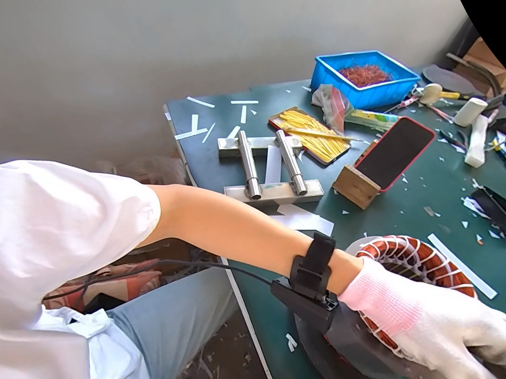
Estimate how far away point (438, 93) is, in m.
0.783
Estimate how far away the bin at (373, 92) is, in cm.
77.1
